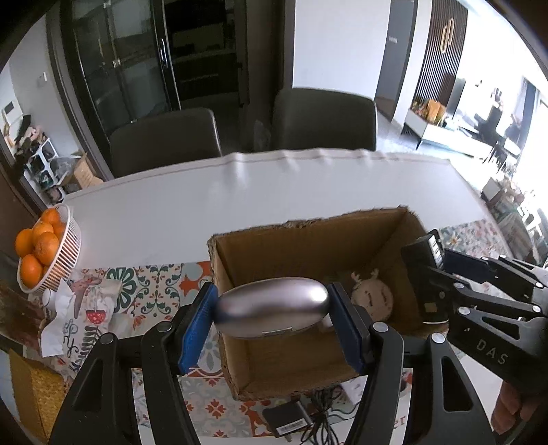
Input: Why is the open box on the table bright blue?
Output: It isn't blue; it's brown.
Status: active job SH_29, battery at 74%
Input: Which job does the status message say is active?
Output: The active job is SH_29.
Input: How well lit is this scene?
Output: The scene is brightly and evenly lit, with a strong glow coming from the upper right.
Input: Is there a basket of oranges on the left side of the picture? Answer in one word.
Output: Yes
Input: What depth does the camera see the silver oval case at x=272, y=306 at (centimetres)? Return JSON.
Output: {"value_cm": 9.6}
